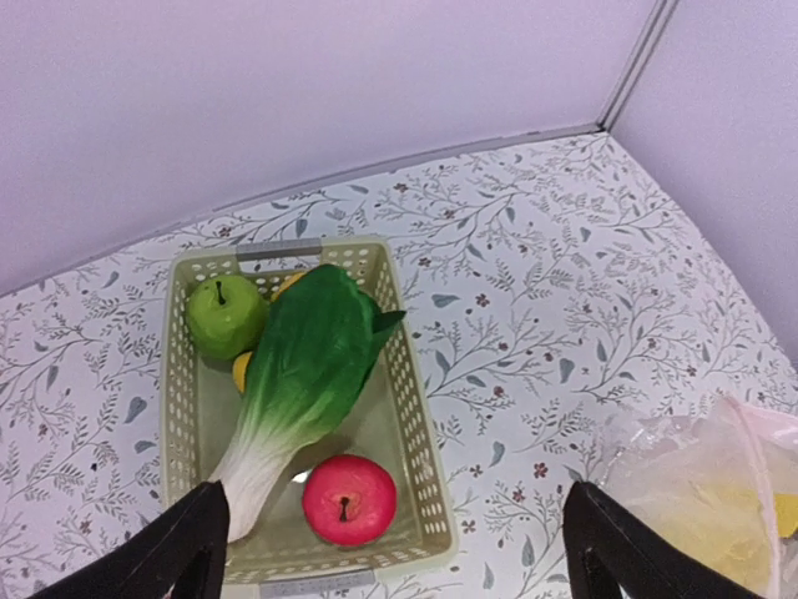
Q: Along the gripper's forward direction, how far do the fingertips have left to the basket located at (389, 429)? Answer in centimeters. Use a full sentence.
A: The remaining forward travel before the fingers are even with the basket located at (389, 429) is 23.0 centimeters.
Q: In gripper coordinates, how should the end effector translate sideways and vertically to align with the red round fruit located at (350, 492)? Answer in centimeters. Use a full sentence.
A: The in-plane displacement from the gripper axis to the red round fruit located at (350, 492) amounts to 3.3 centimeters left and 17.1 centimeters down.
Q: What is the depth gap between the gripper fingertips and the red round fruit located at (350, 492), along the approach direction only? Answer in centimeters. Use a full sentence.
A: In the gripper's forward direction, the gap from the tips to the red round fruit located at (350, 492) measures 13.8 centimeters.
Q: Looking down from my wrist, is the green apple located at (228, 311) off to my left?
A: Yep.
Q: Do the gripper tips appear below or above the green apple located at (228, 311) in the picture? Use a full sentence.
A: In the picture, the gripper tips are below the green apple located at (228, 311).
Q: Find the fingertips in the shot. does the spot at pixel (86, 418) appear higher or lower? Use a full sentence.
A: In the shot, the spot at pixel (86, 418) appears higher than the fingertips.
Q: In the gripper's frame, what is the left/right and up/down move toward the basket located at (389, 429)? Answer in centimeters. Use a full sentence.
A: In the gripper's frame, pointing the fingers straight at the basket located at (389, 429) calls for a shift of 0.6 centimeters left and 19.3 centimeters down.
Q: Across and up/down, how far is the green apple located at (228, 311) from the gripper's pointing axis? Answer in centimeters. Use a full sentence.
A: The in-plane displacement from the gripper axis to the green apple located at (228, 311) amounts to 14.7 centimeters left and 7.9 centimeters down.
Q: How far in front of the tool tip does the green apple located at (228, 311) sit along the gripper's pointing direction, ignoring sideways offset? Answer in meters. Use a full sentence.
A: The forward offset of the green apple located at (228, 311) from the gripper's fingertips along the gripper's pointing direction is 0.251 meters.
